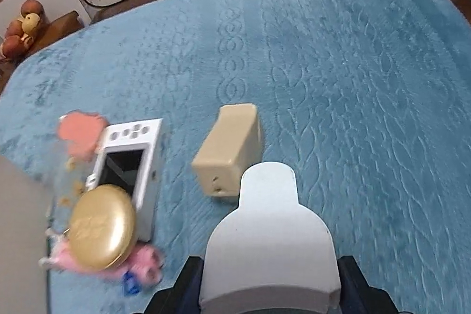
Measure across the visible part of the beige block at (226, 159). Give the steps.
Actual size: about 5.9 cm
Opposite edges: (208, 195), (255, 106)
Apparent size = sqrt((255 - 208)^2 + (195 - 106)^2) = 101 px
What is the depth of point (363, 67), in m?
0.22
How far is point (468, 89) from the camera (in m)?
0.20
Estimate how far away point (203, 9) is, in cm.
27.6
